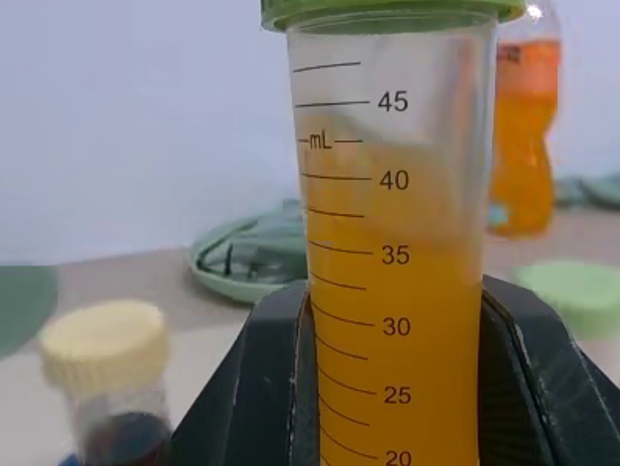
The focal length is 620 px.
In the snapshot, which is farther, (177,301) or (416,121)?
(177,301)

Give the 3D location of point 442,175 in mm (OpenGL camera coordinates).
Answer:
(17, 7, -77)

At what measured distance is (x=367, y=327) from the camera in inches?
3.25

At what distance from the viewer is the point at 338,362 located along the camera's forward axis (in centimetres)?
8.7

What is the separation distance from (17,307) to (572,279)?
17.38 inches

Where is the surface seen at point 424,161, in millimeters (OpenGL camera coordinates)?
(14, 9, -76)

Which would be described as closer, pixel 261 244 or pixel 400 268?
pixel 400 268

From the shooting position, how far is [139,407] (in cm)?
18.6

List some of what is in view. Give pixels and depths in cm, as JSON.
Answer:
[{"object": "cream-capped dark tube", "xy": [110, 413], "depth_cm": 18.1}]

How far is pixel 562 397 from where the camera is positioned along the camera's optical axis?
0.063m

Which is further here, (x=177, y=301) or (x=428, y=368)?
(x=177, y=301)

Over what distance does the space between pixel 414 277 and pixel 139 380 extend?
12.6 cm

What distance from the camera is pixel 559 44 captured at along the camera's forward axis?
1.738ft

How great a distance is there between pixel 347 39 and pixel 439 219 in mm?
25

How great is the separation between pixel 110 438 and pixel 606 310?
0.151 m

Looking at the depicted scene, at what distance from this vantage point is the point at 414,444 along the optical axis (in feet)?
0.280

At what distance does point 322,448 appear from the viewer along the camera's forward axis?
0.094 m

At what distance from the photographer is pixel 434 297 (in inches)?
3.16
